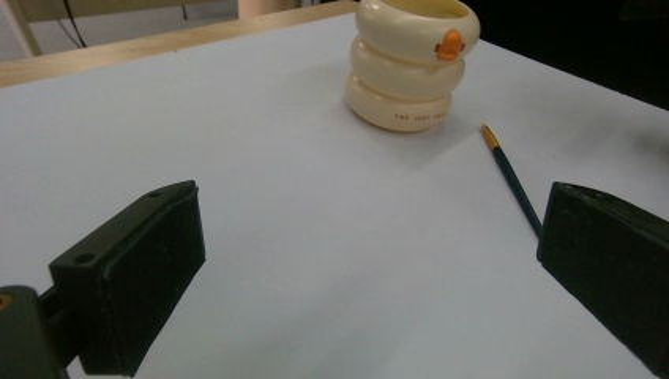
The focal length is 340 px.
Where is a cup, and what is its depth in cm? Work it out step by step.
Position in the image: (411, 67)
Endpoints: (351, 57), (464, 70)
Apparent size = √((464 - 351)² + (70 - 57)²) = 114 px
Actual size ≈ 9.7 cm
Distance from the camera = focal length · actual size / apparent size = 340 · 9.7 / 114 = 28.9 cm
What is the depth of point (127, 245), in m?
0.064
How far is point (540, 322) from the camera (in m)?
0.198
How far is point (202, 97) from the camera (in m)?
0.323
